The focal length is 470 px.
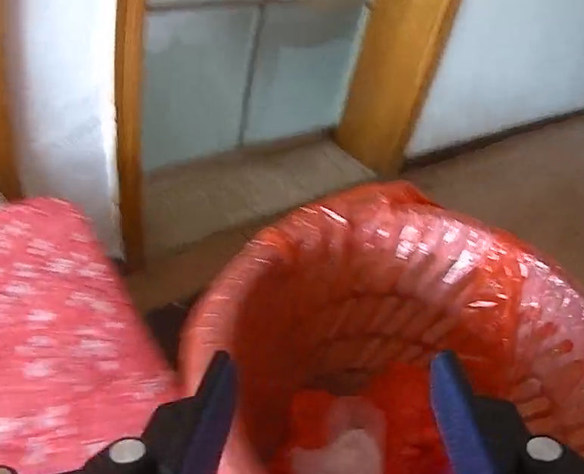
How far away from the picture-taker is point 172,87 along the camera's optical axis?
123.3cm

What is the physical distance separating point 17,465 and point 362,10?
5.252 ft

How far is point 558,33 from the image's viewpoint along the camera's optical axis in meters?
1.83

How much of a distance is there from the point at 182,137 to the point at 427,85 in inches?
31.62

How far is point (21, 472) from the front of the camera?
159 millimetres

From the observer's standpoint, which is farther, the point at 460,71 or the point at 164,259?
the point at 460,71

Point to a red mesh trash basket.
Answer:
(551, 300)

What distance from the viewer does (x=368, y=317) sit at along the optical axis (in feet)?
1.24

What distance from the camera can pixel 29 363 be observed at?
201mm

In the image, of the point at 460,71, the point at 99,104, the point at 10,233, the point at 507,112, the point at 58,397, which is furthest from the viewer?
the point at 507,112

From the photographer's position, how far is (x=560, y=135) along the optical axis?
252.8 cm

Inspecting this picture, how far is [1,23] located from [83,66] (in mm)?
184

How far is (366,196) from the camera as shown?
31.7 centimetres

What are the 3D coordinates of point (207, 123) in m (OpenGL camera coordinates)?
(-0.263, 0.349, -1.391)

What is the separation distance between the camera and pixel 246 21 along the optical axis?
1.23m

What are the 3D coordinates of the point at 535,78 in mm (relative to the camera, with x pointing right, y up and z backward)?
(1181, 799, -1974)

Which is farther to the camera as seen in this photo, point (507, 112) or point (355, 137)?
point (507, 112)

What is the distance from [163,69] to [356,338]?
3.395 ft
